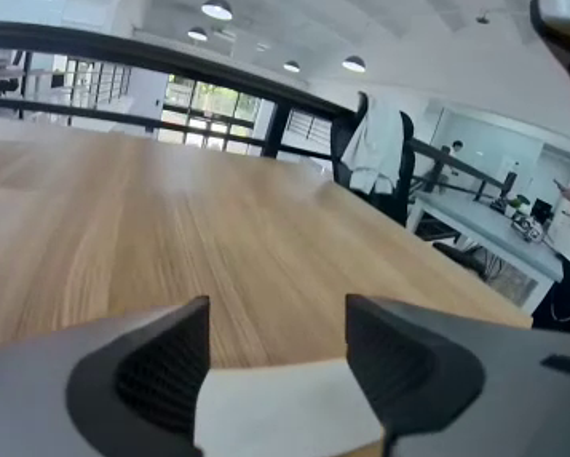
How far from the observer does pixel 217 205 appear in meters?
0.373

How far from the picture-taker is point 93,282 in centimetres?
17.4

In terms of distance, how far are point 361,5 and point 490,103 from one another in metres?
3.064

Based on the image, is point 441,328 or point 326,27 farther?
point 326,27

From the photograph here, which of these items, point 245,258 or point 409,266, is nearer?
point 245,258

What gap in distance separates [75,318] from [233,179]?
40.6cm

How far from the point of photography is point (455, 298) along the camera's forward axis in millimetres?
323

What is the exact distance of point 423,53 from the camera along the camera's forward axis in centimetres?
377.7

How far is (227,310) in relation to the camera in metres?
0.207

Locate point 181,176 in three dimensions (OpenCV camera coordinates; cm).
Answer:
(-19.8, -9.4, 42.9)

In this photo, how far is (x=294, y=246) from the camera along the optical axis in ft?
1.103

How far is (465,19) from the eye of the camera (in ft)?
8.721

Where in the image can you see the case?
[288, 414]

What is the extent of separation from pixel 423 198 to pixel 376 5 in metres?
4.652

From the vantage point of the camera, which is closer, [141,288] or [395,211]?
[141,288]

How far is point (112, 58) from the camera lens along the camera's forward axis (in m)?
0.489

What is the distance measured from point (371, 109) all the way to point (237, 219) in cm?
76.1

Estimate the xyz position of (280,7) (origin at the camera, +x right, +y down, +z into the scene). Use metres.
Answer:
(-0.070, -4.855, 3.958)
